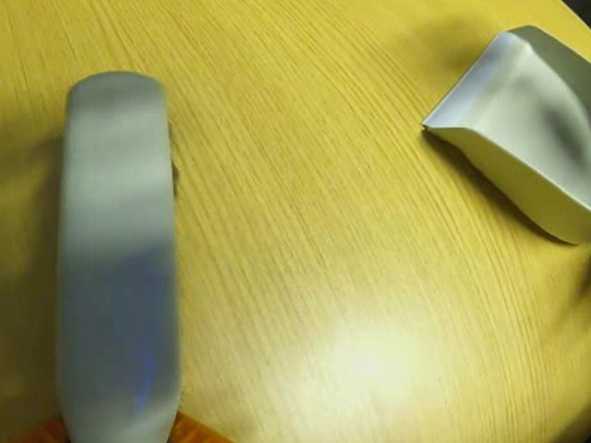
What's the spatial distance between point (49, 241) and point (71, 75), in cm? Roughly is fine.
10 cm.
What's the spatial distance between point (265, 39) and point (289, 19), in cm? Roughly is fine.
3 cm.
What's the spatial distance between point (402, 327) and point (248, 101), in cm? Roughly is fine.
15 cm.
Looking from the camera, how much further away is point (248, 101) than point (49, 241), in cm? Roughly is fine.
5 cm.
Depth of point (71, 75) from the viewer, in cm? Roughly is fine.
18 cm.
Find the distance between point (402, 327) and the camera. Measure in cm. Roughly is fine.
19 cm.
